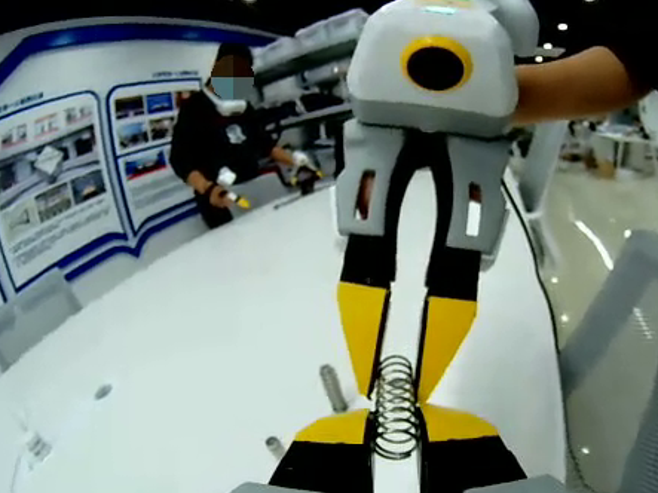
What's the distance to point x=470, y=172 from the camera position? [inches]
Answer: about 5.2 in
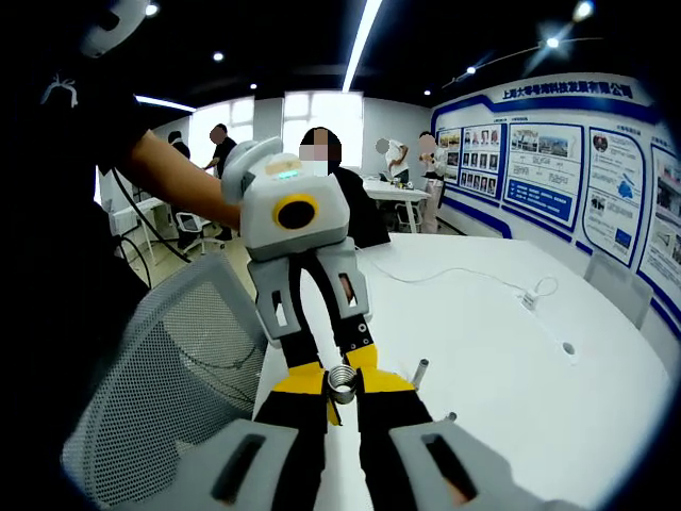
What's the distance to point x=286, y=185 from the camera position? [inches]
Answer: about 4.6 in
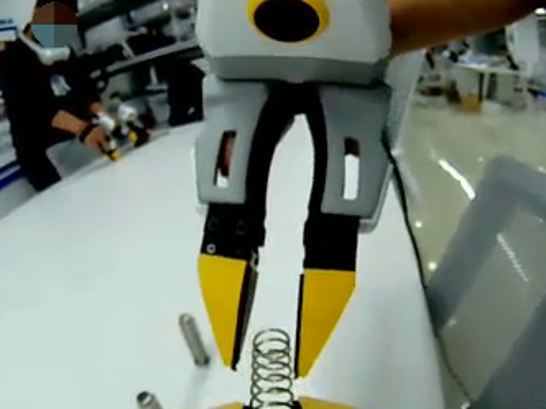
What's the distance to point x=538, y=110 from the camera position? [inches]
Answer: about 167.2 in
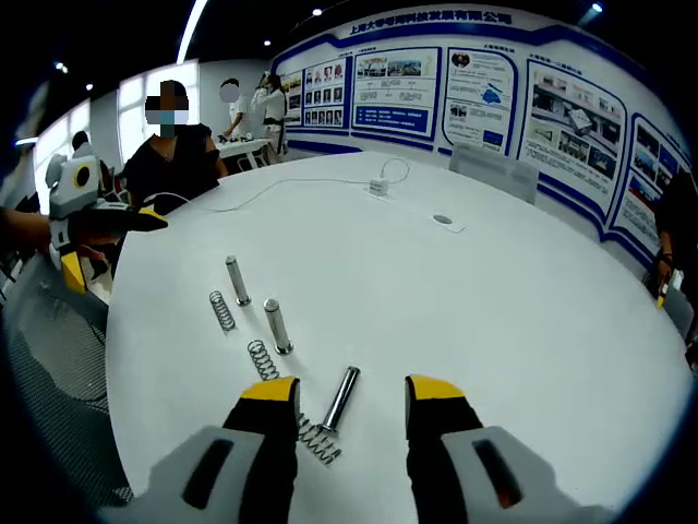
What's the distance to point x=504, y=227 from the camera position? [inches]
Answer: about 17.6 in
